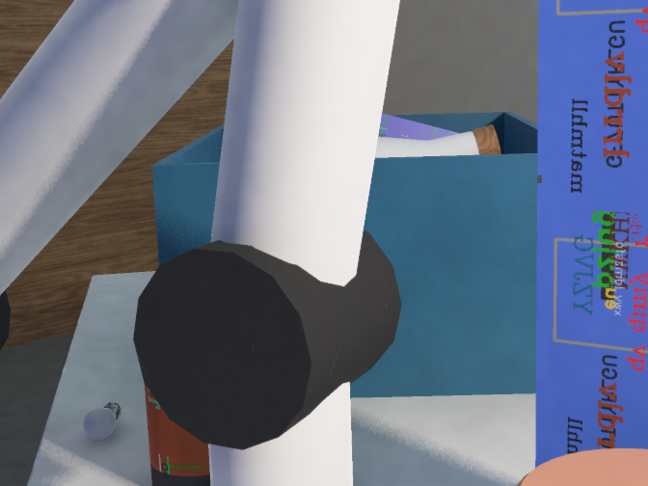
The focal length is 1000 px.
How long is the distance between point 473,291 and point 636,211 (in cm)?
35.6

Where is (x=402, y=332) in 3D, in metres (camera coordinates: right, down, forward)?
(0.055, 0.063, 0.699)

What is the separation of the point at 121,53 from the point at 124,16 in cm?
1.5

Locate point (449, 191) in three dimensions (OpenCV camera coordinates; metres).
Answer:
(0.086, -0.035, 0.678)

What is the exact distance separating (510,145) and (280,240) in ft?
2.301

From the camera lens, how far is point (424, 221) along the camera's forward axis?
68.3 cm

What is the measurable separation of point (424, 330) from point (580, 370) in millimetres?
340

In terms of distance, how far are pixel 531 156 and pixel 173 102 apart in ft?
1.086

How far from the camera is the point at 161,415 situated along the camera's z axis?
1.820ft

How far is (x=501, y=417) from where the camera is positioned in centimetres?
66.4

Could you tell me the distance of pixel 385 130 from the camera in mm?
902

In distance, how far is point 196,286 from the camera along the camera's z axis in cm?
35.1

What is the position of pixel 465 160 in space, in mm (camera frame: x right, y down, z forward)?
(96, -56, 674)

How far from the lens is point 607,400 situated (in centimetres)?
35.6

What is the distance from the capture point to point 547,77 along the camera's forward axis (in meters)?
0.346

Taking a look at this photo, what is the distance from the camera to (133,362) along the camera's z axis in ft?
2.664

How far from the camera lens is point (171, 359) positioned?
362 mm
